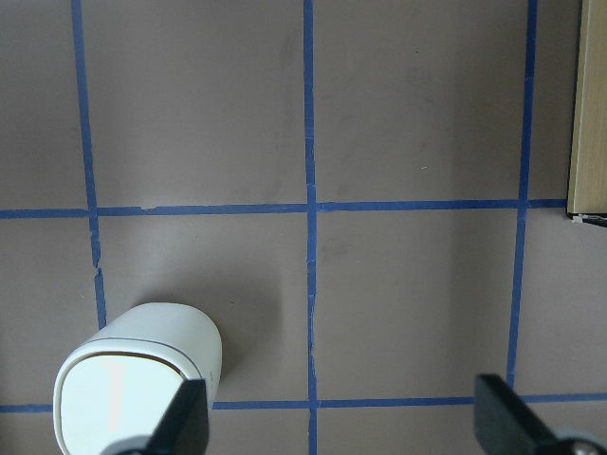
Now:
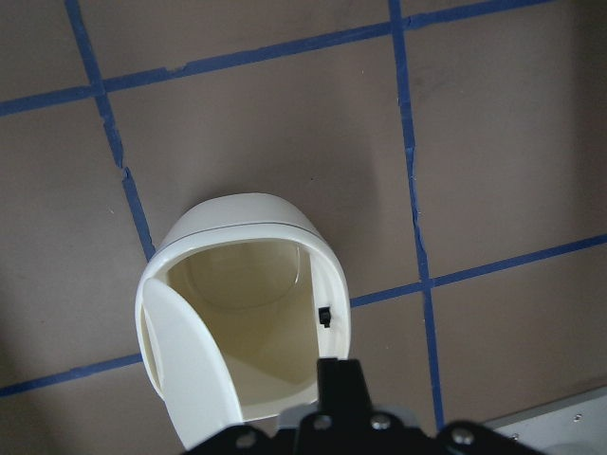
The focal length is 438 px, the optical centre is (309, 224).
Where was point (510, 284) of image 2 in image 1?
[386, 421]
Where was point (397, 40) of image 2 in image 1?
[311, 217]
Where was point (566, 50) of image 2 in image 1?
[447, 246]
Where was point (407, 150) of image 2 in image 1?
[309, 296]
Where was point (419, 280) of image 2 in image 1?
[308, 399]
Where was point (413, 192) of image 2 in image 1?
[311, 329]
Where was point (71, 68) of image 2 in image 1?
[78, 197]
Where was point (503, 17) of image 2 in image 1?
[395, 214]
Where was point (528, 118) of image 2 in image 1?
[411, 291]
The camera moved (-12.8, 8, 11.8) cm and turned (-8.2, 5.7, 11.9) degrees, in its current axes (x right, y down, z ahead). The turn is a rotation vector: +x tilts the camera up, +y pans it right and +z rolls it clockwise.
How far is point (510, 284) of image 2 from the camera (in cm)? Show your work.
Match in image 1: (386, 421)
Lens distortion: small
Corrected for the turn = (386, 421) rotated by (8.2, -5.7, -11.9) degrees = (369, 334)
Disparity in x = 369 - 510 = -141 px
Pixels from centre = 369 - 309 = 60 px
Depth = (focal length · move right - pixels from centre · move ahead) / disparity = (438 · (-12.8) - 60 · 11.8) / (-141) = (-5606.4 - 708) / (-141) = -6314.4 / (-141) = 44.8 cm
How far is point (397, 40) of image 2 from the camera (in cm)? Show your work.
Match in image 1: (311, 217)
Lens distortion: small
Corrected for the turn = (311, 217) rotated by (8.2, -5.7, -11.9) degrees = (259, 158)
Disparity in x = 259 - 397 = -138 px
Pixels from centre = 259 - 309 = -50 px
Depth = (focal length · move right - pixels from centre · move ahead) / disparity = (438 · (-12.8) - (-50) · 11.8) / (-138) = (-5606.4 - (-590)) / (-138) = -5016.4 / (-138) = 36.4 cm
